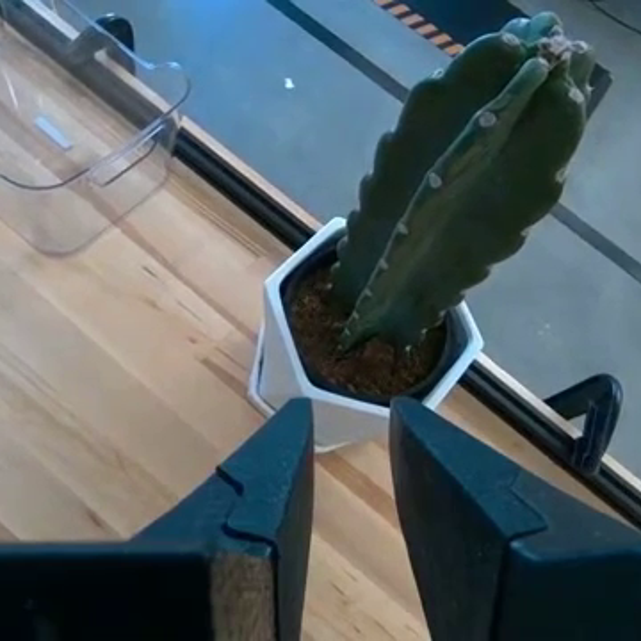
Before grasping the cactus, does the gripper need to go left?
no
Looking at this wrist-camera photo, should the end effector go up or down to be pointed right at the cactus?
up
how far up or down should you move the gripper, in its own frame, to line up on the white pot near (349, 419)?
down 12.5 centimetres
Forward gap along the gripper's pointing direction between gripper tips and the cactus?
~12.1 centimetres
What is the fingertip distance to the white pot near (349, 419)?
~25.1 centimetres
